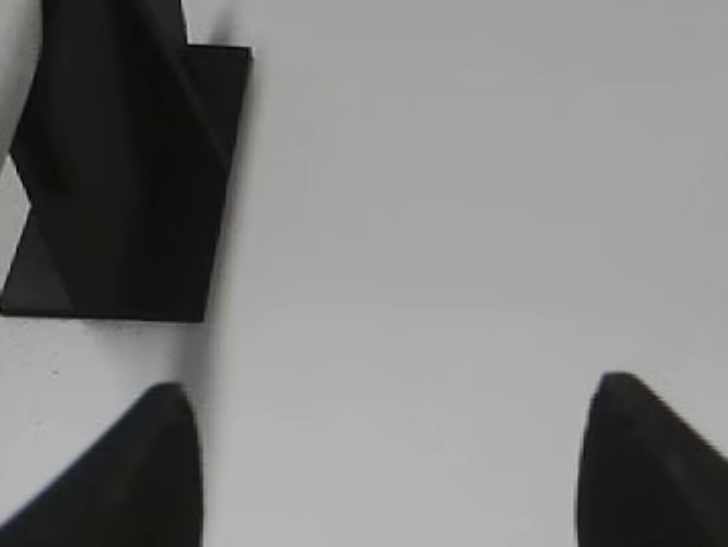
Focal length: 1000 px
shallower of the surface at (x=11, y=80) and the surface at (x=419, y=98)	surface at (x=11, y=80)
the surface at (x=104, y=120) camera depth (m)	0.354
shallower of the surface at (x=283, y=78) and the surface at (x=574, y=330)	surface at (x=574, y=330)
